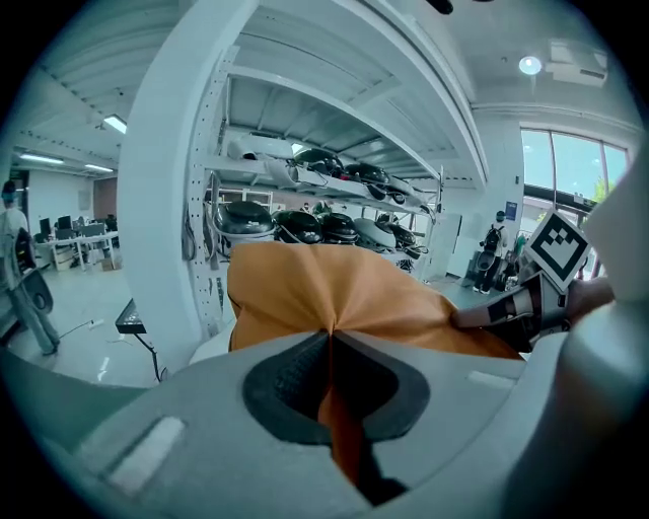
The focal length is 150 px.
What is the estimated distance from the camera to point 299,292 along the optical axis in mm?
122

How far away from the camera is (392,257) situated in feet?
3.77

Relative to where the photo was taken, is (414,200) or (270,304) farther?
(414,200)

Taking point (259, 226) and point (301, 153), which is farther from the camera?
point (301, 153)

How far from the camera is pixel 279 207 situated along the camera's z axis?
495.2 centimetres

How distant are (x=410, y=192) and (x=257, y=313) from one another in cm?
134.6

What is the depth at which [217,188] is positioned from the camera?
0.84 m

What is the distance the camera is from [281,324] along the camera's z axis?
12.0 centimetres

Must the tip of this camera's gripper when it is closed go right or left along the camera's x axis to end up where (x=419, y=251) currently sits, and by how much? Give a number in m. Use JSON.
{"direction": "right", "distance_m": 0.802}

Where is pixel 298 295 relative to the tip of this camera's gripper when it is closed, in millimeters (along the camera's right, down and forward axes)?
(-32, -22, 12)

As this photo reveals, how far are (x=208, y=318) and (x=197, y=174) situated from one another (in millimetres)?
590

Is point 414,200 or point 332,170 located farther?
point 414,200

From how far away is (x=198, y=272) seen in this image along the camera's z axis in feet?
1.62

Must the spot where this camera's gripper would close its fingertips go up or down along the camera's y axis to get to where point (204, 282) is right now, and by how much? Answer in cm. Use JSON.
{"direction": "down", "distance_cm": 4.8}

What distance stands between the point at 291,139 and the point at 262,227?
85.3 centimetres

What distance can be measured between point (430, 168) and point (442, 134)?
154.8 cm

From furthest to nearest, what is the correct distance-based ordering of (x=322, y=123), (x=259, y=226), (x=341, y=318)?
(x=322, y=123) → (x=259, y=226) → (x=341, y=318)

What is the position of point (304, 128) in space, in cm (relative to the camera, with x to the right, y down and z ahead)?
(-15.6, -88.4, 86.0)

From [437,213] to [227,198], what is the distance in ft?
17.46

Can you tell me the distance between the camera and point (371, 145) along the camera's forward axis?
978mm

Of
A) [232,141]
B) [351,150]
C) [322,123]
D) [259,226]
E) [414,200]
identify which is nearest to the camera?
[232,141]

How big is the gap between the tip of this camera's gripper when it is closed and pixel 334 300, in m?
0.02

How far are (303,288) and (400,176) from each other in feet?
6.44

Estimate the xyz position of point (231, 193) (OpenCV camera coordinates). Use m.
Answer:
(-3.056, -2.050, 4.219)

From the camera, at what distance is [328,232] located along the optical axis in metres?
0.99

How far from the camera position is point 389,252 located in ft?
3.75

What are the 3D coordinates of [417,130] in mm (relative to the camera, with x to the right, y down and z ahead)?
(1414, -2005, 1791)
